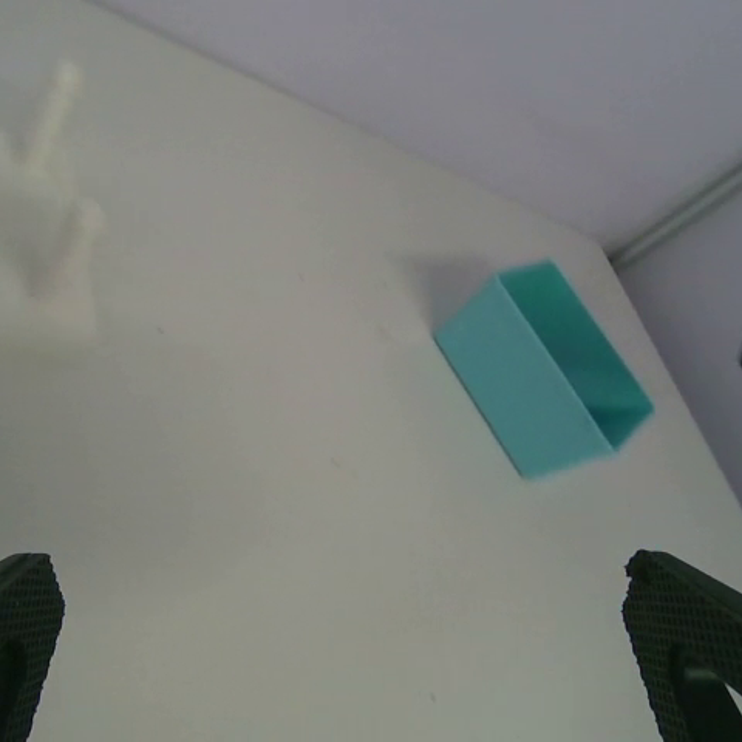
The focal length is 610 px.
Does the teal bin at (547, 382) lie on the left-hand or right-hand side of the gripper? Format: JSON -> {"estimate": "right"}
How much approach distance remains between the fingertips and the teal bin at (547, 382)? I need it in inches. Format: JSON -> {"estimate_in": 11}
